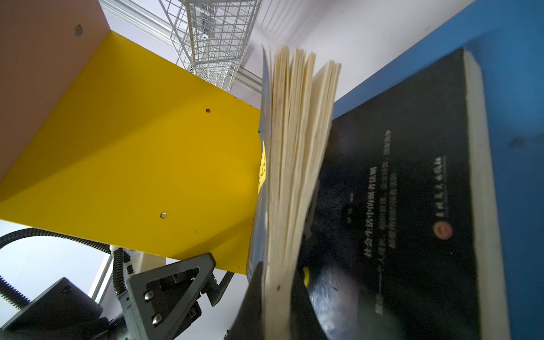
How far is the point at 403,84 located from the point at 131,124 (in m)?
0.26

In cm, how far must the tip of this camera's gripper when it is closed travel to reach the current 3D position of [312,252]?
5.9

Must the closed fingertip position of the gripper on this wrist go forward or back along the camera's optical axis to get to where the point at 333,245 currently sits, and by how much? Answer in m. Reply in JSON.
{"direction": "forward", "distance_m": 0.032}

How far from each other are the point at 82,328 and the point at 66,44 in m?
0.27

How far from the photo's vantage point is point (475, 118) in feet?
0.27

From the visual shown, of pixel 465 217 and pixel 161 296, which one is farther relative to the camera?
pixel 161 296

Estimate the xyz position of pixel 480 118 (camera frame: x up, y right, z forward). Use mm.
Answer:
(19, 92, 85)

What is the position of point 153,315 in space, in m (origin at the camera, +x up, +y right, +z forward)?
(-0.132, -0.112, 0.176)

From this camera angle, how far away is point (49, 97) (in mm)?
175

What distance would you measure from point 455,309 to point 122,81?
0.31 meters

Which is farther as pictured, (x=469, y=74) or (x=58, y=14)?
(x=58, y=14)

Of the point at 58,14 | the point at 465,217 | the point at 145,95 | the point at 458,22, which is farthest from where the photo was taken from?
the point at 145,95

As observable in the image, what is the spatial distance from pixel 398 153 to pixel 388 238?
0.04 metres

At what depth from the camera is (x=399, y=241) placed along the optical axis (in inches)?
3.52

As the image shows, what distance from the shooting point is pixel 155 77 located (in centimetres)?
23.0

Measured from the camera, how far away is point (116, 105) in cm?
20.7

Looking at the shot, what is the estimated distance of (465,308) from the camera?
0.06 m

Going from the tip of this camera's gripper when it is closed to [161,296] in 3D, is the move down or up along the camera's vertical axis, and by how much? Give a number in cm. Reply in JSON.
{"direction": "down", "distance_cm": 7.2}

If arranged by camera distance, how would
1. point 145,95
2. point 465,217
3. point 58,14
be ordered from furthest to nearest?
point 145,95 → point 58,14 → point 465,217

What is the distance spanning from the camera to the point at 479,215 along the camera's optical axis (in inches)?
2.77

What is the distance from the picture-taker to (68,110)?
0.19 metres

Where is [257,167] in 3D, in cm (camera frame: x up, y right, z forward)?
(-0.5, -2.4, 26.5)

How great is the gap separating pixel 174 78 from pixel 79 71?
0.09 metres

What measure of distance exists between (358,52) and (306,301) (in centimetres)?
41.1

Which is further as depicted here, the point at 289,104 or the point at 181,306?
the point at 181,306

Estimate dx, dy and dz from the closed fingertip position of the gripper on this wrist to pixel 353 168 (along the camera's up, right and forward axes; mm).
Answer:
(47, 56, 39)

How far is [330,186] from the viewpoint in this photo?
14.9 cm
